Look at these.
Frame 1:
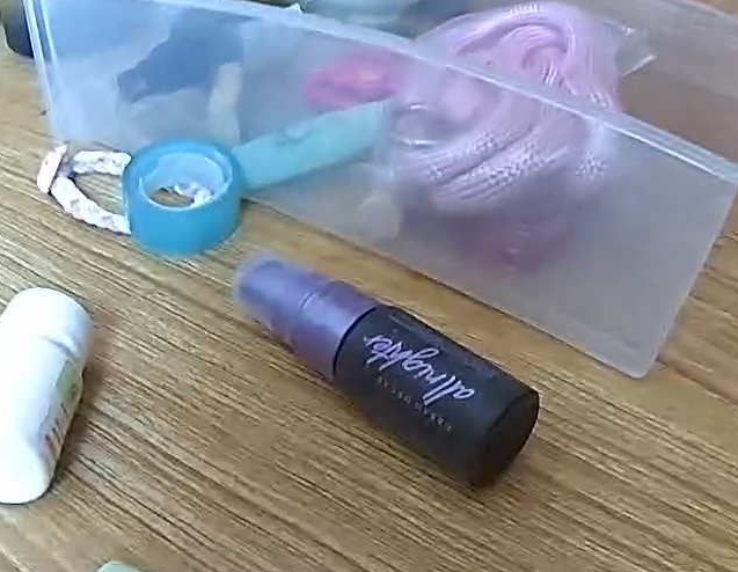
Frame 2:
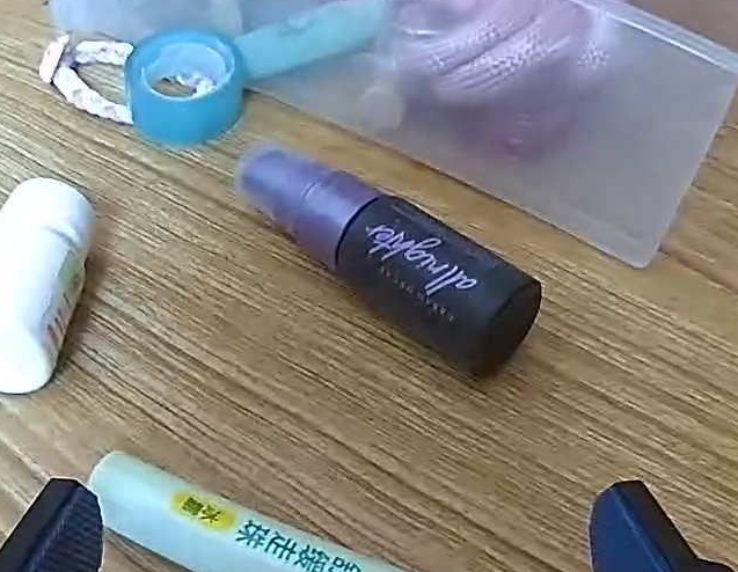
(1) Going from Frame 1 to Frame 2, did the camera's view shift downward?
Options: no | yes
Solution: yes
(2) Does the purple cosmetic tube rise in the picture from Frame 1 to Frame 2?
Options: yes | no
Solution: yes
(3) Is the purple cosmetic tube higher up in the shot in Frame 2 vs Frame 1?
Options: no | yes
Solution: yes
